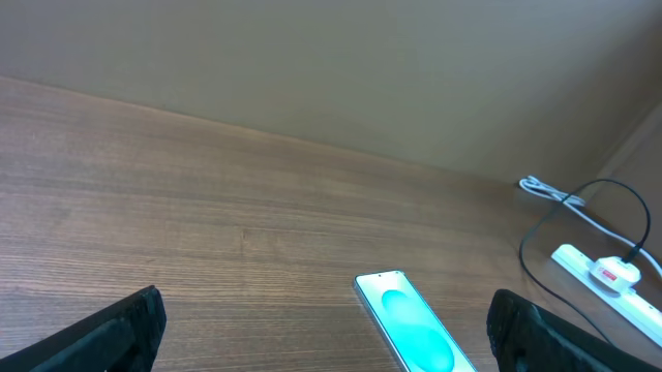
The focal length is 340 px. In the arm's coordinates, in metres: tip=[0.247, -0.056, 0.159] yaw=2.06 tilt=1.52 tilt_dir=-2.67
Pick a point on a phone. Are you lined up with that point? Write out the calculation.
Phone: pixel (426, 350)
Spot straight below the gripper: below the picture
Error right in the picture ~ 0.153 m
Error up in the picture ~ 0.128 m
Picture right, in the arm's axes = (cos(yaw), sin(yaw)) = (cos(2.06), sin(2.06)) = (-0.470, 0.883)
Picture up, in the arm's axes = (-sin(yaw), cos(yaw)) = (-0.883, -0.470)
Move = error right * picture right + error up * picture up = 0.153 * (-0.470, 0.883) + 0.128 * (-0.883, -0.470) = (-0.185, 0.075) m
Goal = tip + move = (0.247, -0.056) + (-0.185, 0.075) = (0.062, 0.019) m
Length of the move = sqrt((-0.185)**2 + 0.075**2) = 0.200 m
Lined up (within 0.02 m)? 0.200 >= 0.02, so no
